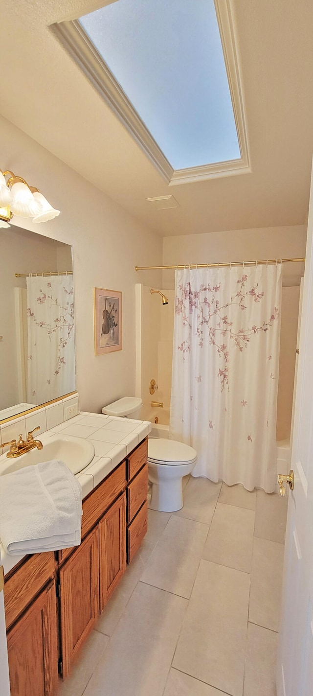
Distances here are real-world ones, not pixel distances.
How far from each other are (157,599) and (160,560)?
229mm

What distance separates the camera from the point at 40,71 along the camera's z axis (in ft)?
3.41

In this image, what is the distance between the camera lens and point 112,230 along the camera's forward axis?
2.20m

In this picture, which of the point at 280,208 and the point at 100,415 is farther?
the point at 280,208

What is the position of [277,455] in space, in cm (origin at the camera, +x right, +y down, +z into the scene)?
(101, 90, 247)

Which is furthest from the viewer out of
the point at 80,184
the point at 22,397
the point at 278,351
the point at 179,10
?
the point at 278,351

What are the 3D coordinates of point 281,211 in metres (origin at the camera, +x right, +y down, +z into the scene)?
(1.02, -1.11, 2.40)

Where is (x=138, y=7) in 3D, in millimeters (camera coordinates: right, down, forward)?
(-57, -1048, 909)

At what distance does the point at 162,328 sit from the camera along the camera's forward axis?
3.25m

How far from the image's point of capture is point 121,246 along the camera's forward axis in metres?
2.34

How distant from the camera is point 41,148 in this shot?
149 centimetres

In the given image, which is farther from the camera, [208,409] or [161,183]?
[208,409]

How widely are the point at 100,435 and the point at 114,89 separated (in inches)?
60.7

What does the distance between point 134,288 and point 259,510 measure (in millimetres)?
2032

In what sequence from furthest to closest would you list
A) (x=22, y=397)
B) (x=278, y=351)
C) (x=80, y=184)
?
(x=278, y=351), (x=80, y=184), (x=22, y=397)

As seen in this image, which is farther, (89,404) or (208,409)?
(208,409)

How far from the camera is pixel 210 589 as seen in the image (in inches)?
62.1

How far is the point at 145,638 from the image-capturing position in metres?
1.33

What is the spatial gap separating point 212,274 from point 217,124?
1092 mm

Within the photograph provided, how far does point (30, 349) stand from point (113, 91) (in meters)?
1.18

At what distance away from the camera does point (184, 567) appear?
5.61ft

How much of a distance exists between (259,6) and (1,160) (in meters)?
1.07

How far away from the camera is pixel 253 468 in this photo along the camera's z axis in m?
2.45
